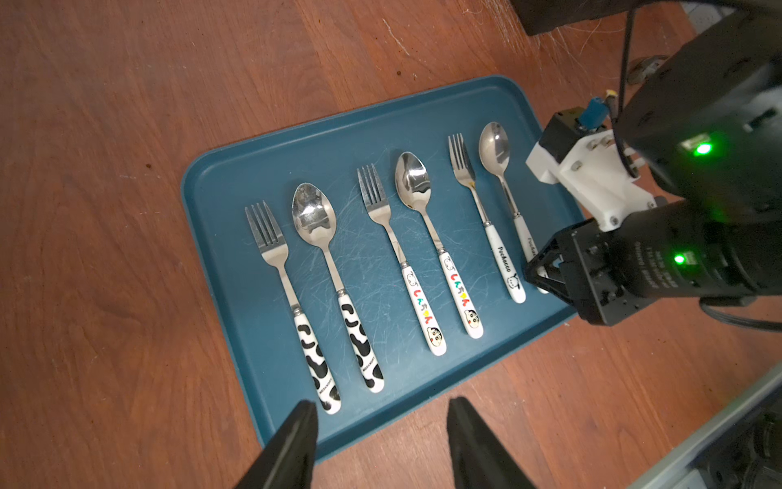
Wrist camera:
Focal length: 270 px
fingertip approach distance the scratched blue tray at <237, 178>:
19.3 centimetres
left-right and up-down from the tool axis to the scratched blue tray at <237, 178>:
Left 13.9 centimetres and up 2.6 centimetres
